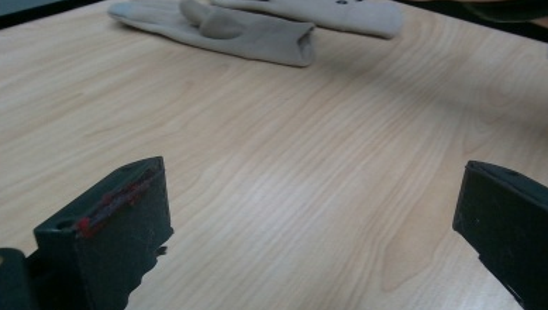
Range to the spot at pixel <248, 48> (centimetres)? Around 31.2 cm.
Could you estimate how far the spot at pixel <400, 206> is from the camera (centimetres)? Around 18.7 cm.
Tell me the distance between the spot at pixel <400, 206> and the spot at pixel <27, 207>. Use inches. Around 9.0 in.
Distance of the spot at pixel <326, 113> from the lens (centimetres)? Around 25.2 cm.
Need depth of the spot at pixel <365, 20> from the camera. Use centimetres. Around 35.6 cm.
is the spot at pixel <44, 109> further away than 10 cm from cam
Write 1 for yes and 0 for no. 1
